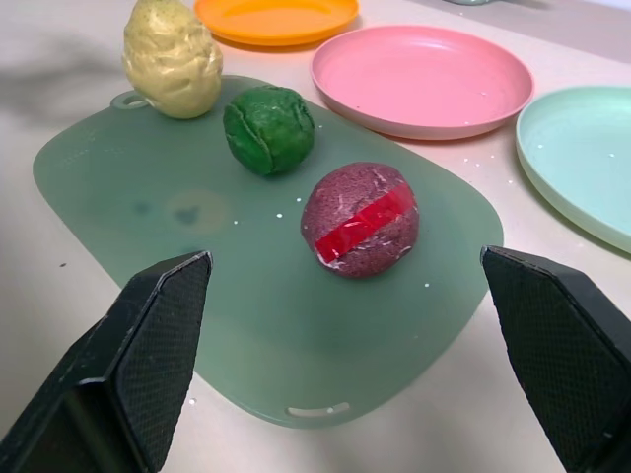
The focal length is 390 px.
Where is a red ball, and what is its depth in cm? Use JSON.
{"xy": [360, 216], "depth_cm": 18.4}
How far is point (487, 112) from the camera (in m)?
0.316
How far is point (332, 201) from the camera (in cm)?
18.5
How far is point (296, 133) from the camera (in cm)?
25.0
